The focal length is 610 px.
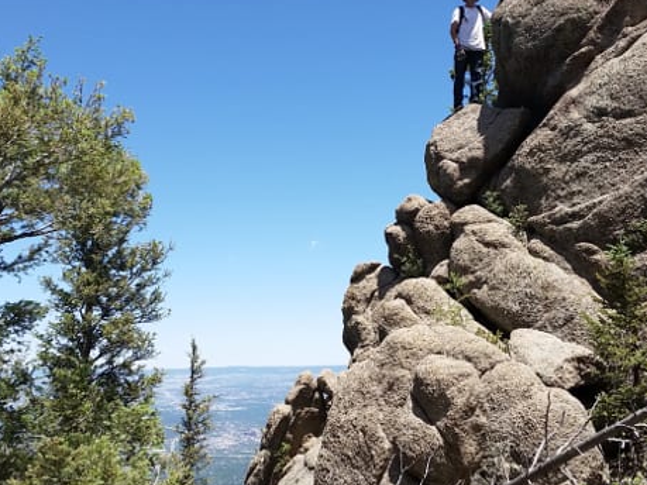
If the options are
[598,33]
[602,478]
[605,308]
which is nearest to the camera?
[602,478]

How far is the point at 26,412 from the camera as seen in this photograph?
13.8 metres

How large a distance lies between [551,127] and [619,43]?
3.50 meters

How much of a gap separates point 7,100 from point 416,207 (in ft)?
51.0

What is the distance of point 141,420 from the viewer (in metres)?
17.7

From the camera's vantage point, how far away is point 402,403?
13.8 metres

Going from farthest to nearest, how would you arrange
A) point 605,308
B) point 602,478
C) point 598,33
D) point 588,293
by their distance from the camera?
1. point 598,33
2. point 588,293
3. point 605,308
4. point 602,478

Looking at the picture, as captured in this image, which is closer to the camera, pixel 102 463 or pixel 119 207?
pixel 102 463

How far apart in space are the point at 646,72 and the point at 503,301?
8.10m

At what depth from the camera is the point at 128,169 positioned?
674 inches

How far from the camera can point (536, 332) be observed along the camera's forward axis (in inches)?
626

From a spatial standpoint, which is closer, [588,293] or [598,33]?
[588,293]

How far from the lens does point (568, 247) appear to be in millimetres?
18547

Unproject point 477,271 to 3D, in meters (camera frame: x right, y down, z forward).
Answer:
(4.97, 0.94, 19.41)

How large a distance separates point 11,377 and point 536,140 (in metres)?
16.9

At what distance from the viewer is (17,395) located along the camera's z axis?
540 inches

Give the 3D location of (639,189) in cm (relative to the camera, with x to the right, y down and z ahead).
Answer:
(919, -153, 1735)

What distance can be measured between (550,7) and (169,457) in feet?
67.8

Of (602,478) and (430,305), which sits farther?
(430,305)

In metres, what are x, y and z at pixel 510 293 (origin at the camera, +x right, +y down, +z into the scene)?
(5.70, 1.56, 18.18)

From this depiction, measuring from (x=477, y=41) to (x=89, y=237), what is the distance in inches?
638

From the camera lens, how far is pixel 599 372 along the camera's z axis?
13990mm

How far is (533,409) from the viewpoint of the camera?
1210 centimetres
